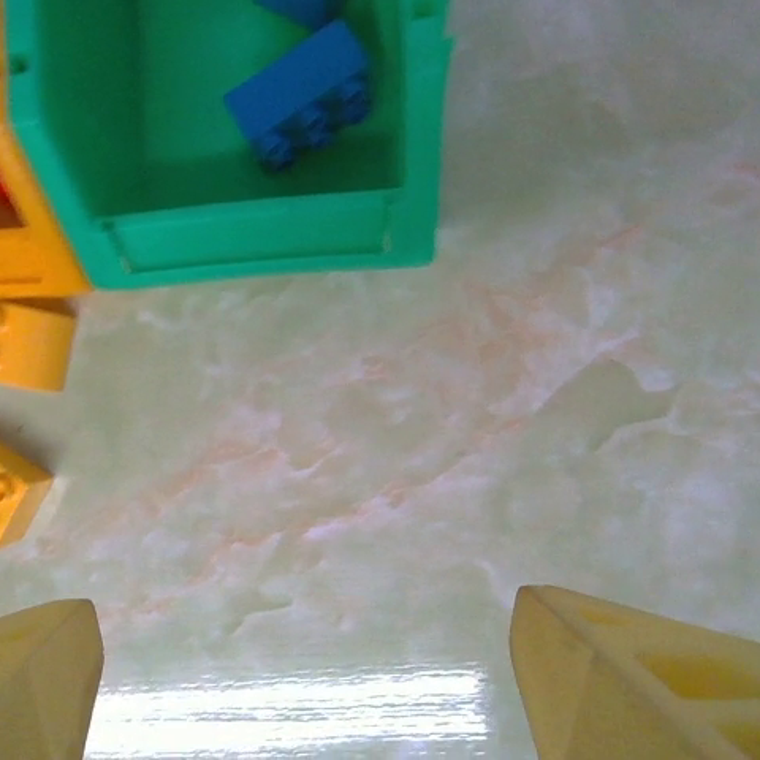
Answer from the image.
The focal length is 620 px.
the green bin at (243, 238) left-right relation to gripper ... Left
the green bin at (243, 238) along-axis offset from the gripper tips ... 13.5 centimetres
